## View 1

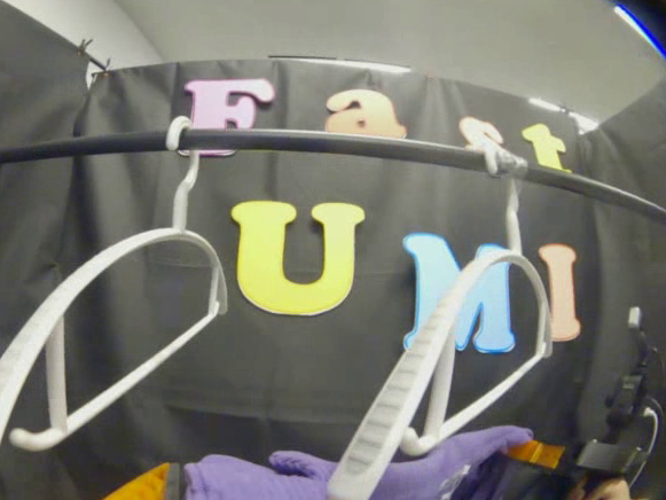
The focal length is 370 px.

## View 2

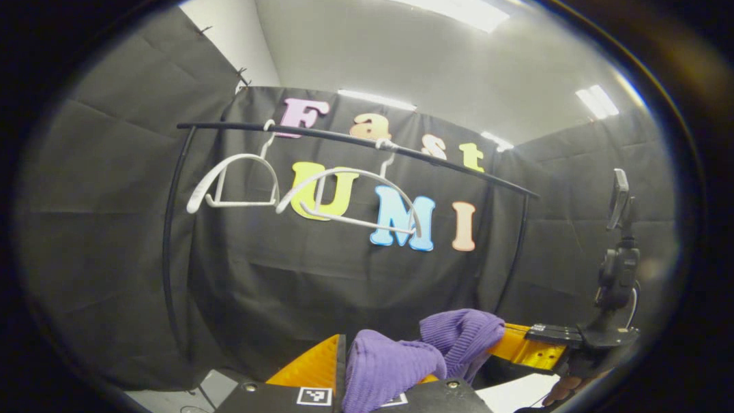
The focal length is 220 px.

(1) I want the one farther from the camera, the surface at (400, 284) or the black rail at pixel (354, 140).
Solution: the surface at (400, 284)
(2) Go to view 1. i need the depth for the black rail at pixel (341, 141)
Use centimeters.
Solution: ~26.3 cm
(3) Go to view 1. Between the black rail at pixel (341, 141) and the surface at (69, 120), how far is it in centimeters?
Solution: ~112.6 cm
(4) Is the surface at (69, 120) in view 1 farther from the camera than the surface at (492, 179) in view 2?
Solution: yep
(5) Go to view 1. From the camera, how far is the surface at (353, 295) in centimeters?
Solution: ~89.6 cm
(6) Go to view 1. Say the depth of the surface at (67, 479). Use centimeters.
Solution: ~66.5 cm
